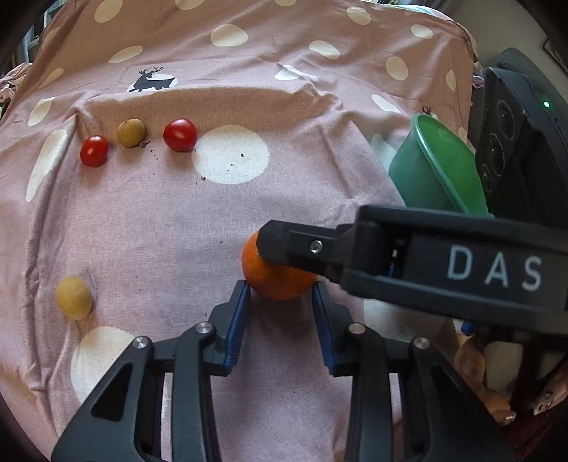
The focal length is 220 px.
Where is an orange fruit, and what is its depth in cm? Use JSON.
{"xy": [273, 280], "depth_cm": 10.4}
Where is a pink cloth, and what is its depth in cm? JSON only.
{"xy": [149, 220], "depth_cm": 12.5}
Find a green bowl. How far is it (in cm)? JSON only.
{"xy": [426, 177], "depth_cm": 13.1}
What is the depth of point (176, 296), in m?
0.111
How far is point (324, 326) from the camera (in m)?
0.086
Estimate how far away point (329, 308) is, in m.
0.093
